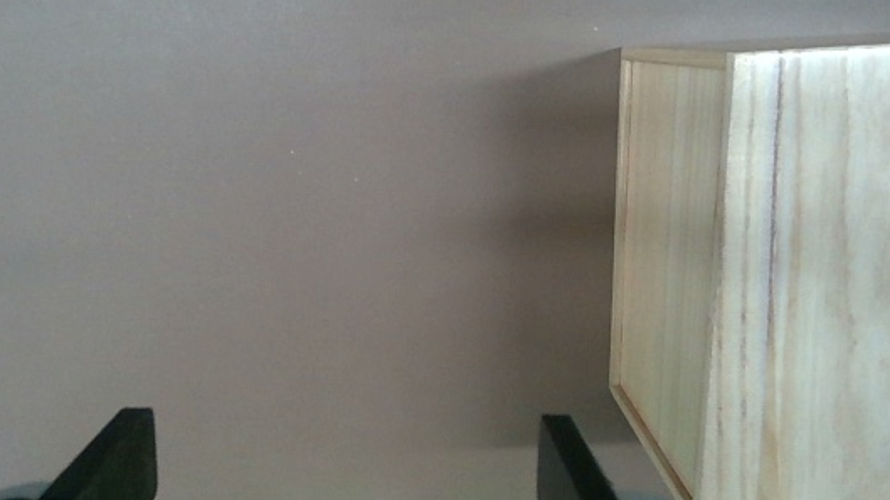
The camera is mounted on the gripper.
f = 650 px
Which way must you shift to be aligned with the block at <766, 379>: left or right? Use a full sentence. To line up with the block at <766, 379>, the gripper must shift right.
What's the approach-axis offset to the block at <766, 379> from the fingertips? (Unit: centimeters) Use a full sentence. The remaining forward travel before the fingers are even with the block at <766, 379> is 26.9 cm.
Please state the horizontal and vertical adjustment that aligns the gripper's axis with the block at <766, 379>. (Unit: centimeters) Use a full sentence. In the end effector's frame, pointing the fingers straight at the block at <766, 379> calls for a shift of 26.6 cm to the right and 7.9 cm down.
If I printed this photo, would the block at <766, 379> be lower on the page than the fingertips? No.
